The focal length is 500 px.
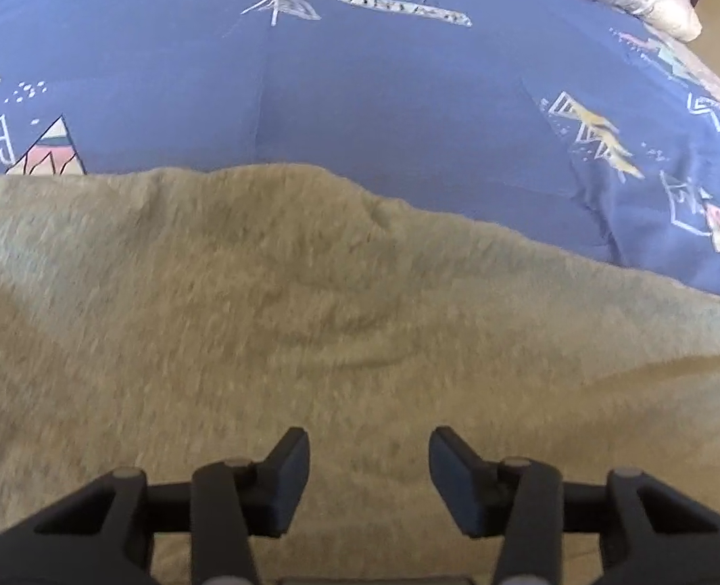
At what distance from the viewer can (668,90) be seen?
58.5 centimetres

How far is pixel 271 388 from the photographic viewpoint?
0.193 m

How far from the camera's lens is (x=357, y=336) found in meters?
0.213

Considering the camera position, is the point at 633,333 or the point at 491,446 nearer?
the point at 491,446

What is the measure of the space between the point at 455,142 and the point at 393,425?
9.15 inches

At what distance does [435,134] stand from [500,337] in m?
0.186

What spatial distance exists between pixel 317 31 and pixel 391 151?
196 mm

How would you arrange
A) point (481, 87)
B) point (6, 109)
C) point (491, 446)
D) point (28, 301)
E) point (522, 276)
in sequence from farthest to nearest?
point (481, 87), point (6, 109), point (522, 276), point (491, 446), point (28, 301)

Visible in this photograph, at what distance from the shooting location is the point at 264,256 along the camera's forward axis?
0.716 ft

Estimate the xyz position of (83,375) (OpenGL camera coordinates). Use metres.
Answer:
(-0.104, -0.030, -0.168)

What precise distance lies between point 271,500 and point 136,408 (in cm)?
10.0

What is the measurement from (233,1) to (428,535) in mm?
510

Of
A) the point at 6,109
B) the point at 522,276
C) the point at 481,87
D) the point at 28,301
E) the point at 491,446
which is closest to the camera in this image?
the point at 28,301

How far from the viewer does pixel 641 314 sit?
0.832 ft

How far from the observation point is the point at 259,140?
1.018 ft

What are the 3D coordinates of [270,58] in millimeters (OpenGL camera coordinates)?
(-75, 195, -382)

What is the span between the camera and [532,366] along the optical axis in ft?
0.728

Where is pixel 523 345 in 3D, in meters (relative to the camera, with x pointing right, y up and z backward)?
(0.076, -0.024, -0.226)

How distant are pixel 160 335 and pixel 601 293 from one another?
0.221 meters

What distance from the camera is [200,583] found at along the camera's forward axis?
59mm

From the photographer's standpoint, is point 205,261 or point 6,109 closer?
point 205,261

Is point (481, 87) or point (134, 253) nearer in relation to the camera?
point (134, 253)

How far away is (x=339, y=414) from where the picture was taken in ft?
0.637
